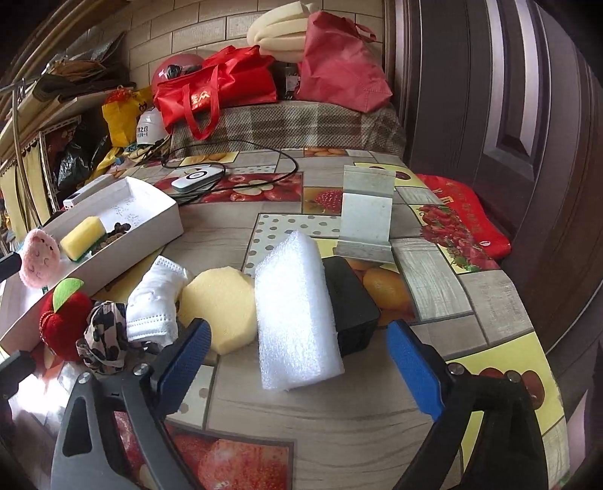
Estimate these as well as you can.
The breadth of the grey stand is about 55 mm.
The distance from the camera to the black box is 140 mm.
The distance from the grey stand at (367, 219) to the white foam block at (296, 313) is 160 mm.
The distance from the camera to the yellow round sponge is 151 mm.
